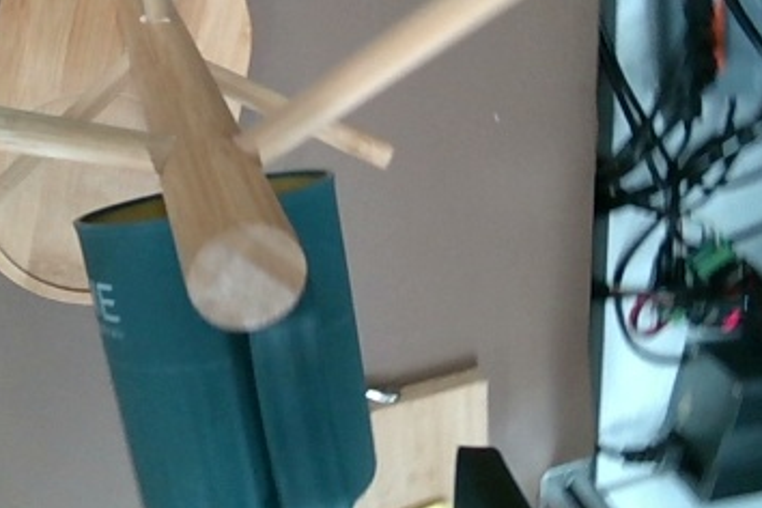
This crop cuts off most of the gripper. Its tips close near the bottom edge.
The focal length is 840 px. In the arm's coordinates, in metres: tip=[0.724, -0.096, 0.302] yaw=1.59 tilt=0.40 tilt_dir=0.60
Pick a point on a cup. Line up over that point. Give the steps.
Cup: at (192, 407)
Spot straight below the gripper: (167, 323)
Offset right in the picture ≈ 0.005 m
Offset up in the picture ≈ -0.022 m
Picture right, in the arm's axes = (cos(yaw), sin(yaw)) = (cos(1.59), sin(1.59)) = (-0.019, 1.000)
Picture up, in the arm's axes = (-sin(yaw), cos(yaw)) = (-1.000, -0.019)
Move = offset right · picture right + offset up · picture up = 0.005 · (-0.019, 1.000) + (-0.022) · (-1.000, -0.019) = (0.022, 0.005) m
New position = tip + move = (0.724, -0.096) + (0.022, 0.005) = (0.746, -0.091) m
Length of the move = √(0.022² + 0.005²) = 0.023 m
Lined up to begin with (within 0.02 m)? 0.023 ≥ 0.02, so no
